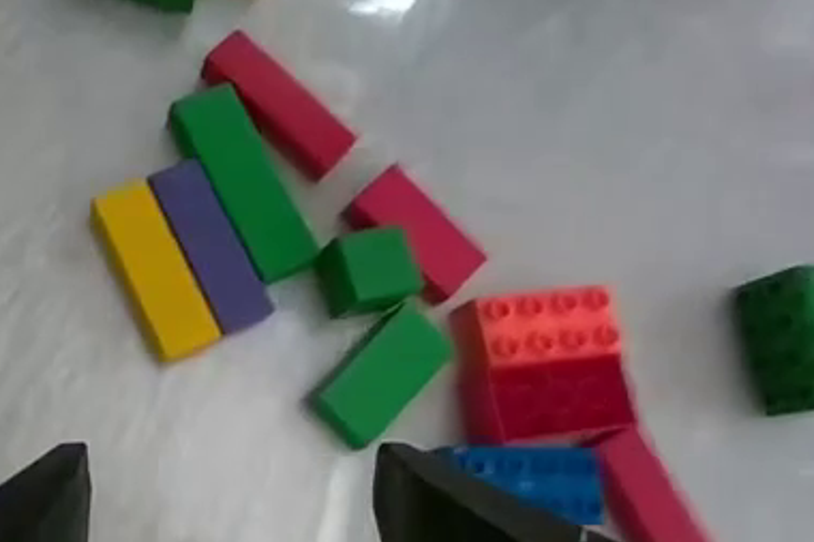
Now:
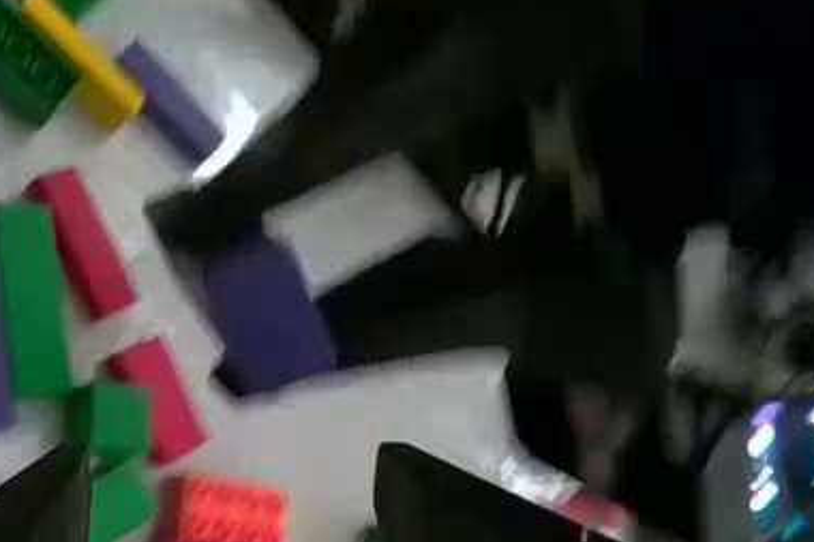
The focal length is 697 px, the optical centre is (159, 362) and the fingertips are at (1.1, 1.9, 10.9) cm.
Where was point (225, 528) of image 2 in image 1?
[541, 342]
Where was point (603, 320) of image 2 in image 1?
out of view
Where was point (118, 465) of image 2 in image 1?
[397, 311]
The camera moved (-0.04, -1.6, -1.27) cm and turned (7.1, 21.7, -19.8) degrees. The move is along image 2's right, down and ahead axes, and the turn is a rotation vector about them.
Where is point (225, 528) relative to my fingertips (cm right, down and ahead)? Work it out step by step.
Same point in image 1: (541, 342)
Lens distortion: small
Corrected for the turn = (541, 342) rotated by (-7.1, -21.7, 19.8) degrees = (224, 500)
Parallax in y = 500 - 528 = -28 px
Pixels from centre = 500 - 362 = 138 px
Depth = (focal length * move down - pixels from centre * move ahead) / parallax = (697 * (-1.6) - 138 * (-1.27)) / (-28) = (-1115.2 - (-175.26)) / (-28) = -939.94 / (-28) = 33.6 cm
Right of the camera = (x - centre x) * depth / focal length = (225 - 159) * 33.6 / 697 = 3.2 cm
Down from the camera = (y - centre y) * depth / focal length = (528 - 362) * 33.6 / 697 = 8.0 cm
From the fingertips = (right, down, depth) - fingertips = (3.2, 8.0, 33.6) - (1.1, 1.9, 10.9) = (2.1, 6.1, 22.7) cm
Between the fingers? no
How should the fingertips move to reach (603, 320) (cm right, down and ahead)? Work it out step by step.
Same point in image 1: out of view, so can't triangulate
Estimated depth: about 13.2 cm
Right of the camera = (x - centre x) * depth / focal length = (603 - 159) * 13.2 / 697 = 8.4 cm
Down from the camera = (y - centre y) * depth / focal length = (320 - 362) * 13.2 / 697 = -0.8 cm
From the fingertips = (right, down, depth) - fingertips = (8.4, -0.8, 13.2) - (1.1, 1.9, 10.9) = (7.3, -2.7, 2.3) cm
Between the fingers? no
